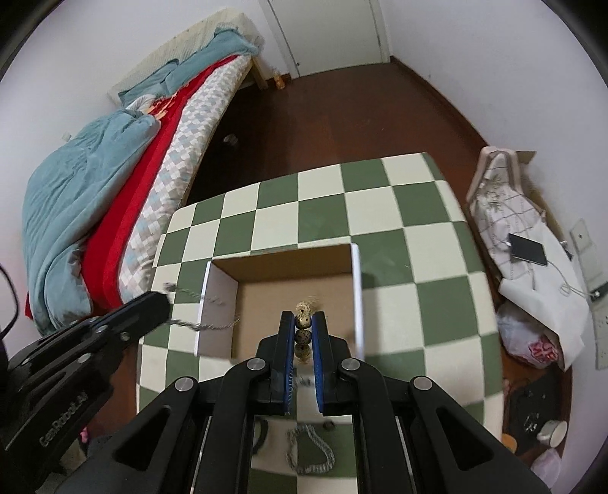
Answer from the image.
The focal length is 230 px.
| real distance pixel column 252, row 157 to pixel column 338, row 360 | 1303 millimetres |
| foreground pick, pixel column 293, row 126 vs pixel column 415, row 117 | pixel column 415, row 117 |
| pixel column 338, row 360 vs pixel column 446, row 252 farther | pixel column 446, row 252 |
